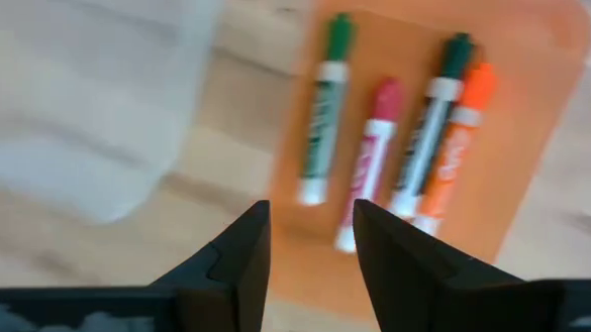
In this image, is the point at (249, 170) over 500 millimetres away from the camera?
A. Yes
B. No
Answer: B. No
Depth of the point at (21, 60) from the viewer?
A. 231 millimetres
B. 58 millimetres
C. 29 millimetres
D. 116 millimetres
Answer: A. 231 millimetres
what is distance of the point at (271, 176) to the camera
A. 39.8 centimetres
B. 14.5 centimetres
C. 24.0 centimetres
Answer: C. 24.0 centimetres
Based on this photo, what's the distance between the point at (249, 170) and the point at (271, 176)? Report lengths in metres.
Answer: 0.017 metres
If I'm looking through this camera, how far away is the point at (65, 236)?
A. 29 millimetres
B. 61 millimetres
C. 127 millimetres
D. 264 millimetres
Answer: D. 264 millimetres
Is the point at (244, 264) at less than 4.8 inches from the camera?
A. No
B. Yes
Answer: B. Yes
